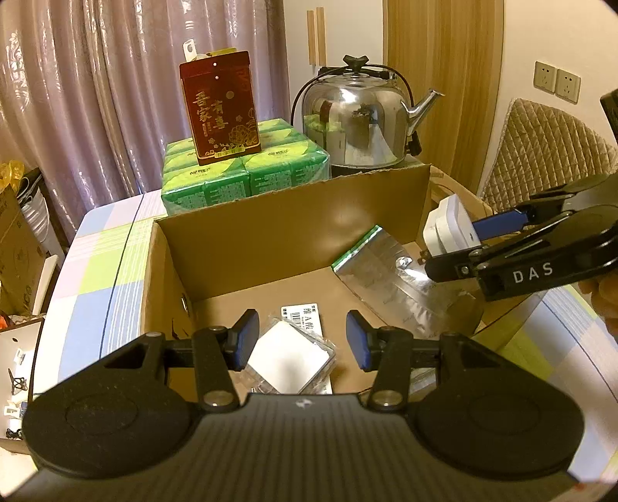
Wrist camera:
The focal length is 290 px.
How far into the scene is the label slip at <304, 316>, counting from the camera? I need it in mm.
Its depth is about 294 mm.

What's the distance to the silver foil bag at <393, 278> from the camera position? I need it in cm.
30.2 cm from the camera.

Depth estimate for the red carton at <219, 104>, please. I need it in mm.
About 374 mm from the camera.

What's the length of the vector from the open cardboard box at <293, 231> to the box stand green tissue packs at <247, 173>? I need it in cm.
Roughly 14.1 cm in a straight line.

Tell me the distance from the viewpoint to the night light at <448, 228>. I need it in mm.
Roughly 175 mm.

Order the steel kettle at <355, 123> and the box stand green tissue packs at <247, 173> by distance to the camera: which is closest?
The box stand green tissue packs sits closer.

